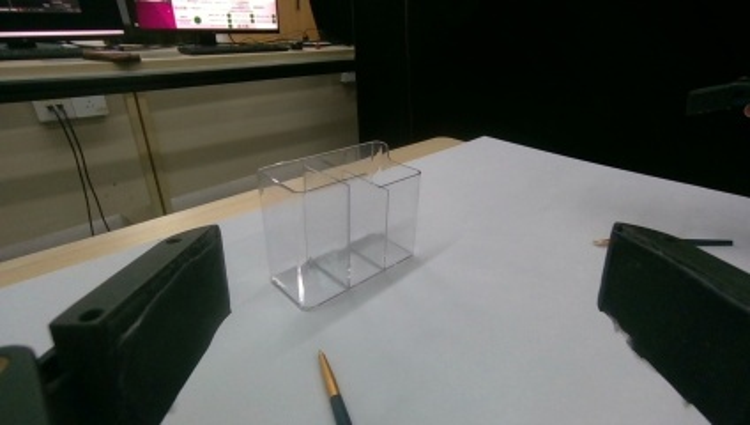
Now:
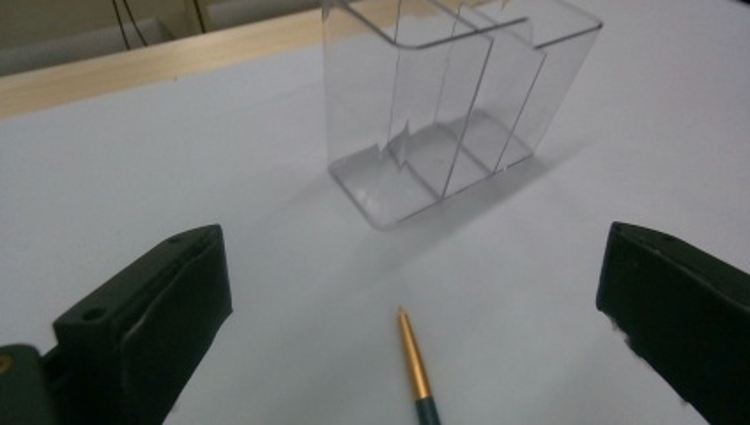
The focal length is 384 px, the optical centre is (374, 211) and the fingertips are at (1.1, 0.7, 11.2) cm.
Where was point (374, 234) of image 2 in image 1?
[303, 314]
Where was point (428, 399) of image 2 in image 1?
[337, 396]
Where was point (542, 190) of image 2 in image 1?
[420, 275]
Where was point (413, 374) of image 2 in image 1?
[327, 384]
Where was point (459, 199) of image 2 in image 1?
[362, 286]
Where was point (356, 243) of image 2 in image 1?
[291, 321]
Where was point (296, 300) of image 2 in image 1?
[249, 358]
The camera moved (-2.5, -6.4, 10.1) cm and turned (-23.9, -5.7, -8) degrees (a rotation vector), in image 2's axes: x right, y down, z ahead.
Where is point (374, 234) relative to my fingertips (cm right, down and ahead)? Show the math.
Match in image 1: (303, 314)
Lens distortion: small
Corrected for the turn = (303, 314) rotated by (23.9, 5.7, 8) degrees = (341, 143)
Parallax in y = 143 − 234 = -91 px
Pixels from centre = 143 − 211 = -68 px
Depth = (focal length × move down − pixels from centre × move ahead) / parallax = (384 × (-6.4) − (-68) × 10.1) / (-91) = (-2457.6 − (-686.8)) / (-91) = -1770.8 / (-91) = 19.5 cm
Right of the camera = (x − centre x) × depth / focal length = (374 − 374) × 19.5 / 384 = 0.0 cm
Down from the camera = (y − centre y) × depth / focal length = (234 − 211) × 19.5 / 384 = 1.2 cm
From the fingertips = (right, down, depth) − fingertips = (0.0, 1.2, 19.5) − (1.1, 0.7, 11.2) = (-1.1, 0.5, 8.3) cm
Would the fingertips close on that exact spot? no
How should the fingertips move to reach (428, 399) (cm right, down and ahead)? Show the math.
Match in image 1: (337, 396)
Lens distortion: small
Corrected for the turn = (337, 396) rotated by (23.9, 5.7, 8) degrees = (365, 220)
Parallax in y = 220 − 399 = -179 px
Pixels from centre = 220 − 211 = 9 px
Depth = (focal length × move down − pixels from centre × move ahead) / parallax = (384 × (-6.4) − 9 × 10.1) / (-179) = (-2457.6 − 90.9) / (-179) = -2548.5 / (-179) = 14.2 cm
Right of the camera = (x − centre x) × depth / focal length = (428 − 374) × 14.2 / 384 = 2.0 cm
Down from the camera = (y − centre y) × depth / focal length = (399 − 211) × 14.2 / 384 = 7.0 cm
From the fingertips = (right, down, depth) − fingertips = (2.0, 7.0, 14.2) − (1.1, 0.7, 11.2) = (0.9, 6.3, 3.0) cm
Would the fingertips close on that exact spot? no
